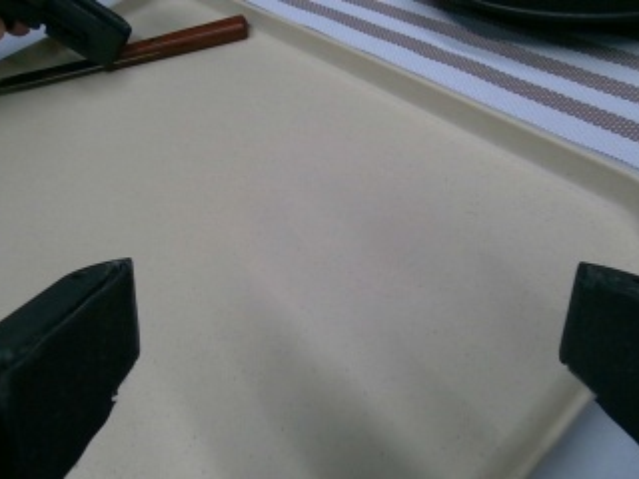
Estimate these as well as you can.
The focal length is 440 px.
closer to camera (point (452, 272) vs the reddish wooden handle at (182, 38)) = Point (452, 272)
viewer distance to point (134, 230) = 19.4 centimeters
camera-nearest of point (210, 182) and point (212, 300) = Point (212, 300)
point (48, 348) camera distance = 5.9 centimeters
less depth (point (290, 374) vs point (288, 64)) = Point (290, 374)
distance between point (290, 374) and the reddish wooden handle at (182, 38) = 22.8 centimeters
